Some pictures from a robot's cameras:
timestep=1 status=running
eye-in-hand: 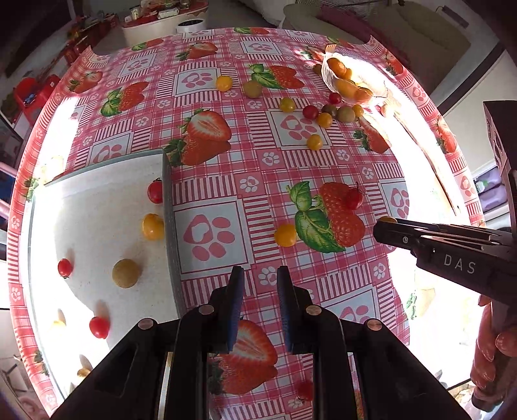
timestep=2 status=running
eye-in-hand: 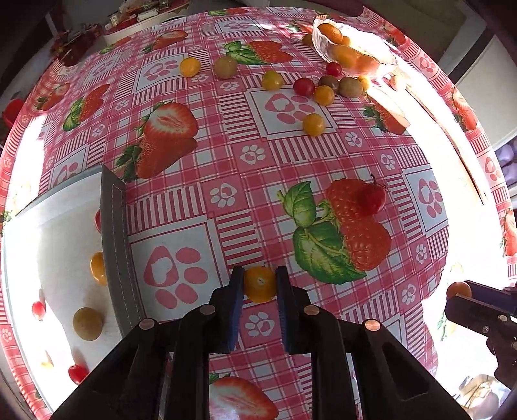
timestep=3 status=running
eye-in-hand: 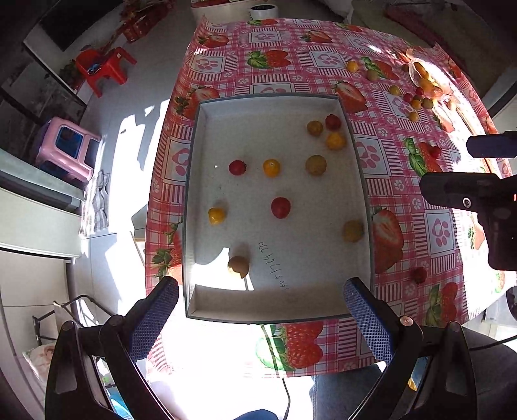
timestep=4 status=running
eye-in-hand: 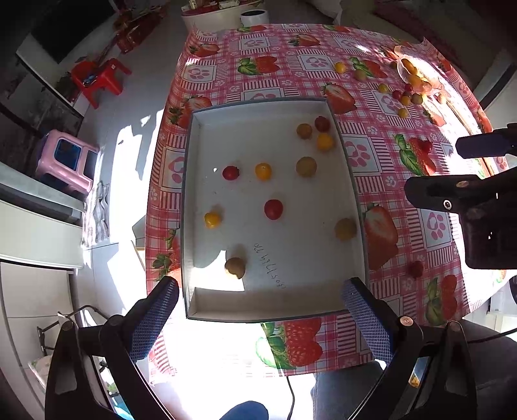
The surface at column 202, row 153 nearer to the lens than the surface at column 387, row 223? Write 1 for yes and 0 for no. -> 0
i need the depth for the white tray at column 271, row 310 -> 219 mm.
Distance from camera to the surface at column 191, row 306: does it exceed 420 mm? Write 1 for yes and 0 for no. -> 0
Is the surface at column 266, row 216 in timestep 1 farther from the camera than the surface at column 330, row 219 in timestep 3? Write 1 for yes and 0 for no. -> 0
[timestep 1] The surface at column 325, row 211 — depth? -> 203 mm.
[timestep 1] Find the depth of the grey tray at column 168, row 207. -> 161 mm.
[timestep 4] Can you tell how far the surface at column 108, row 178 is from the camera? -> 958 mm.
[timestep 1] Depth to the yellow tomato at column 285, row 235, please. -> 179 mm.
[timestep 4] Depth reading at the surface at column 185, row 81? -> 300 mm.
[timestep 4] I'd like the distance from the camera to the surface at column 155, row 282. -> 208 mm.
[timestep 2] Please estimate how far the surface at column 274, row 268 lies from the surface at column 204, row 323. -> 69 mm.
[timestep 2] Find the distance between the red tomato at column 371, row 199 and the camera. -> 134 mm.
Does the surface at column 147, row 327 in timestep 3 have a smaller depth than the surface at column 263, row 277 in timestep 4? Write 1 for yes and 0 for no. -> 1
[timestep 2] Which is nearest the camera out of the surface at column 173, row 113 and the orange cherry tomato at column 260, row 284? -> The orange cherry tomato at column 260, row 284.
